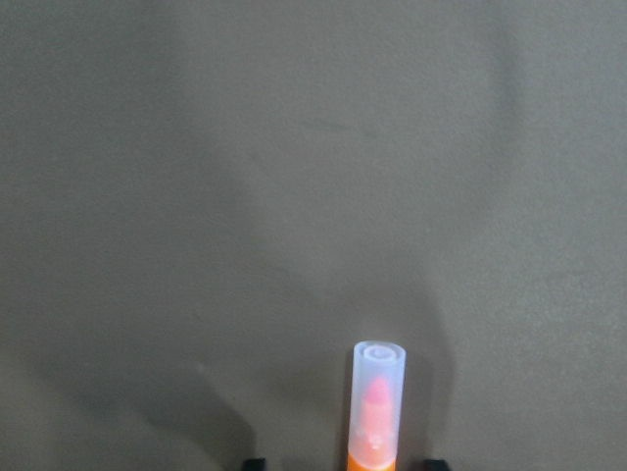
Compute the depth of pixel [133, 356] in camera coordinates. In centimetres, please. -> Pixel [133, 356] is at a depth of 15.5 cm.
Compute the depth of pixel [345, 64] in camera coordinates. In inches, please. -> In camera coordinates, pixel [345, 64] has a depth of 5.1 in.
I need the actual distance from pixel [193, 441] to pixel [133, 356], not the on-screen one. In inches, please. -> Measured in 3D, the distance from pixel [193, 441] to pixel [133, 356] is 1.5 in.
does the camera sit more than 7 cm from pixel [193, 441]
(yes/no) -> Yes
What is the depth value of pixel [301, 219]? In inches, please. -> The estimated depth of pixel [301, 219] from the camera is 5.5 in.
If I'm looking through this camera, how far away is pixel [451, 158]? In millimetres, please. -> The distance from the camera to pixel [451, 158] is 134 mm.
